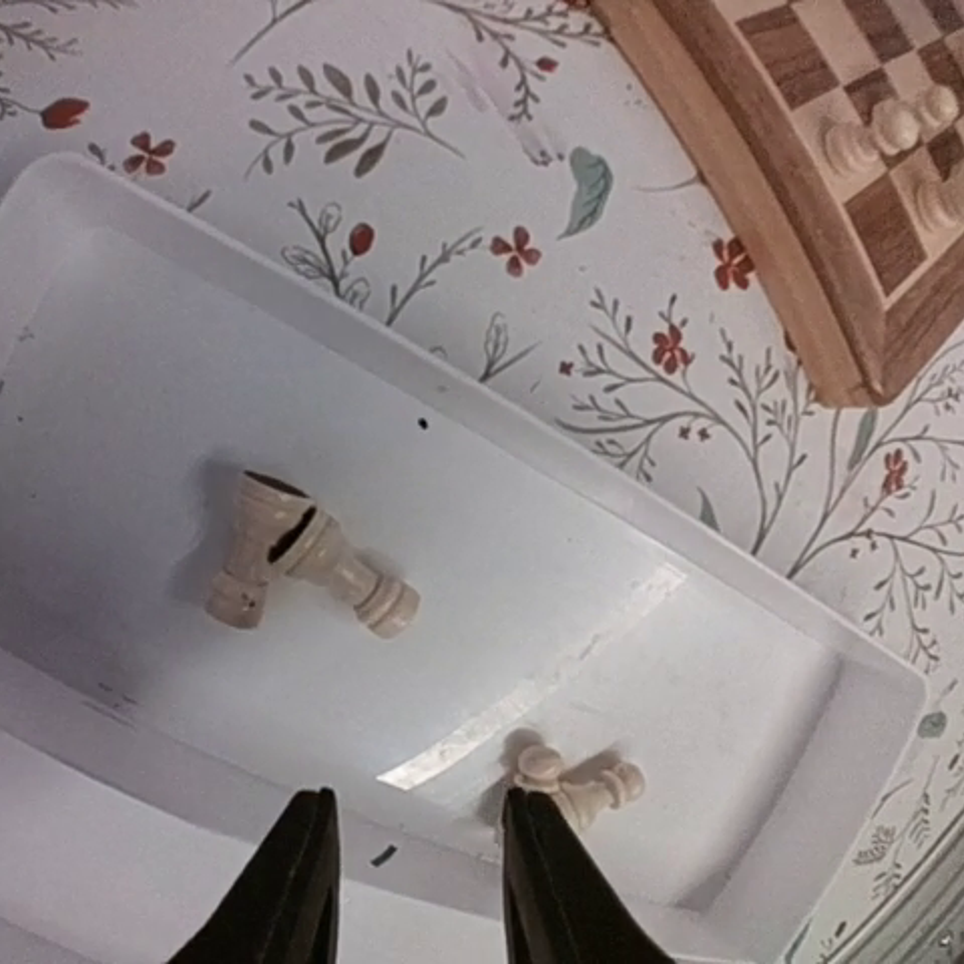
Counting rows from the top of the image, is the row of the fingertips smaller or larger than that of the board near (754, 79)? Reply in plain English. The row number is larger for the fingertips.
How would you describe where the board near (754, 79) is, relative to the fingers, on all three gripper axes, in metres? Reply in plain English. About 0.089 m to the right, 0.119 m up and 0.118 m forward.
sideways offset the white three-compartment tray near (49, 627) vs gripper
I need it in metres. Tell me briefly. For the white three-compartment tray: 0.086 m to the left.
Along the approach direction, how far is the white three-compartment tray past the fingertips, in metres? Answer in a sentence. It's 0.048 m.
